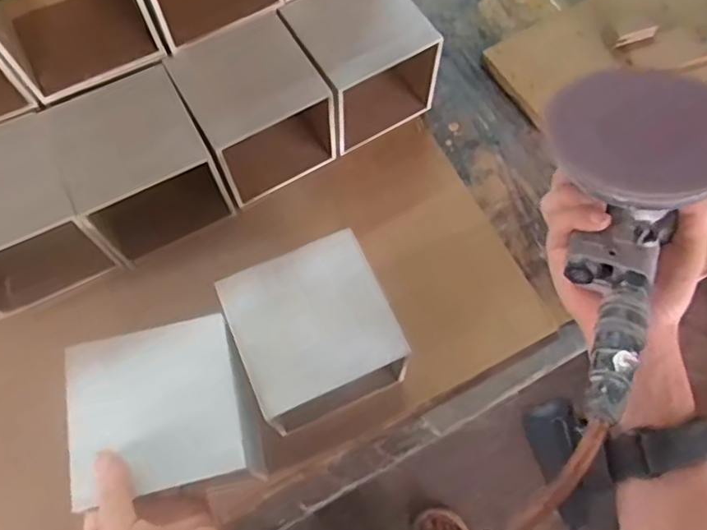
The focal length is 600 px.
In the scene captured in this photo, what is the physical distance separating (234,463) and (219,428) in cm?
2.5

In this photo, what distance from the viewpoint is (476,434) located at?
122.3 centimetres

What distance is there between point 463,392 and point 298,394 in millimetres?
193

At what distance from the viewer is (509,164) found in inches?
24.46

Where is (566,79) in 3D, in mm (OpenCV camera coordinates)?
(230, -201, 630)

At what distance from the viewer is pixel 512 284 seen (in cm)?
56.2

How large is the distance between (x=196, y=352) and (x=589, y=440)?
0.267 m

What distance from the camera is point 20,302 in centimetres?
56.9

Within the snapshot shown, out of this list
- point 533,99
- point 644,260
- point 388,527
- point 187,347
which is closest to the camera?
point 644,260

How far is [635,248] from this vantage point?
0.353m

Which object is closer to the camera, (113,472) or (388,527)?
(113,472)

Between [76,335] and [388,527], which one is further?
[388,527]

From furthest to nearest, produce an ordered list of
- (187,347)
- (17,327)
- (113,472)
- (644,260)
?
1. (17,327)
2. (187,347)
3. (113,472)
4. (644,260)

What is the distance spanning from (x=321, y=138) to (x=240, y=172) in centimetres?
9.1

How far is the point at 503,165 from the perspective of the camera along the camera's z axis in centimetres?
62.2

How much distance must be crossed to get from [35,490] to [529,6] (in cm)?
72.2

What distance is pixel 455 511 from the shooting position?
1228 mm

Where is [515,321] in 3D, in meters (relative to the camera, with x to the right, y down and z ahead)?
(0.151, 0.052, 0.563)

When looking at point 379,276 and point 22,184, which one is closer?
point 22,184

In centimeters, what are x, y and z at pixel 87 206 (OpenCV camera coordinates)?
(-20.8, -4.7, 47.9)

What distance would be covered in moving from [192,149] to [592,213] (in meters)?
0.318

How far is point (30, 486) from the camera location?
0.545 meters

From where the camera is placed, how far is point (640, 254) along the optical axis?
1.154ft
